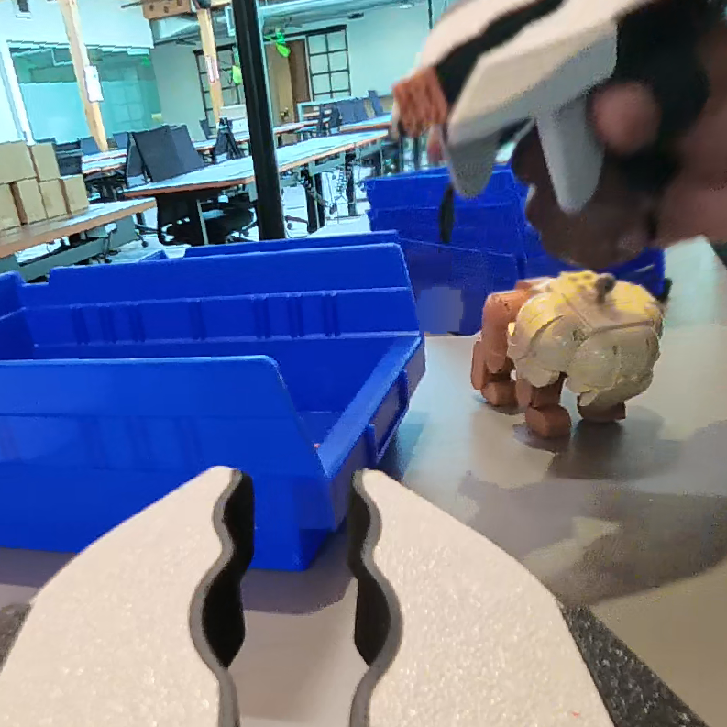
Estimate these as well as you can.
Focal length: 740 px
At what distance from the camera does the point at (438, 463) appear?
approximately 410 mm
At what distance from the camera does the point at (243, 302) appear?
approximately 490 mm
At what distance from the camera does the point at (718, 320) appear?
approximately 659 mm
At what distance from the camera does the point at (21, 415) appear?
approximately 311 mm
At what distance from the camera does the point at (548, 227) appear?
approximately 337 mm
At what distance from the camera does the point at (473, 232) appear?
approximately 845 mm
